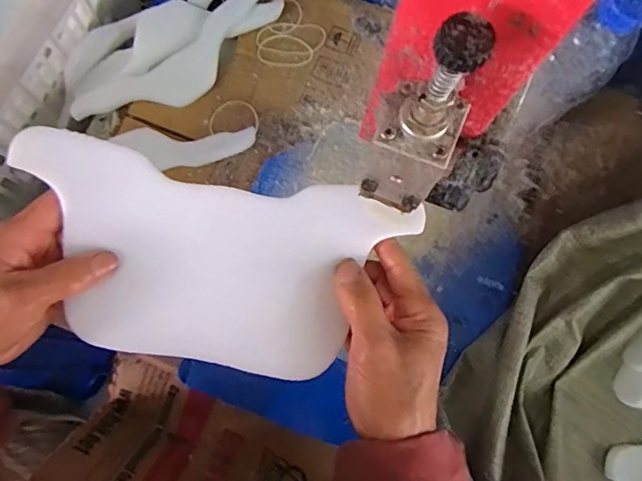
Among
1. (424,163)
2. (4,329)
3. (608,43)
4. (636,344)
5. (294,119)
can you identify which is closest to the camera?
(424,163)

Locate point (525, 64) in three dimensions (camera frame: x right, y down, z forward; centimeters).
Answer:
(7.6, -6.6, 18.9)

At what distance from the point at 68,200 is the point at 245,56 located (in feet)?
1.133

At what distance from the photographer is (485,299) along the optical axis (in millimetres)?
523

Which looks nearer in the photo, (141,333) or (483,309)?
(141,333)

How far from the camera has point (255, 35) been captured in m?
0.580

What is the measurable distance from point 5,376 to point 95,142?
712mm

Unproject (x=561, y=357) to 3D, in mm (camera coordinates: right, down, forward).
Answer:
(225, 110, 480)

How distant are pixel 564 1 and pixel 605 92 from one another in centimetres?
50.3

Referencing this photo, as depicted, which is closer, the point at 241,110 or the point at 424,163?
the point at 424,163

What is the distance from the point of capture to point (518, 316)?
1.528 feet

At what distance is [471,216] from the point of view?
0.540 meters

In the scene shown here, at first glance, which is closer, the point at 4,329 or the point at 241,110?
the point at 4,329

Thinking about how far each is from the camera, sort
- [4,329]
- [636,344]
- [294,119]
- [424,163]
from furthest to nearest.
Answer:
[294,119]
[636,344]
[4,329]
[424,163]

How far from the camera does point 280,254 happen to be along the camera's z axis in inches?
12.91

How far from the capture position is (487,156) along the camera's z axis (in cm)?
24.5

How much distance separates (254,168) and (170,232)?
234 mm

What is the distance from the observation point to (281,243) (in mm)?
328

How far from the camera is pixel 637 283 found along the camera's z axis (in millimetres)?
482

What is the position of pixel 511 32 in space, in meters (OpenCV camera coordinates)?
(0.067, -0.074, 0.177)

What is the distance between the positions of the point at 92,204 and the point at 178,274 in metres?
0.073

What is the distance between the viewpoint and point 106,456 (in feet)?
1.507
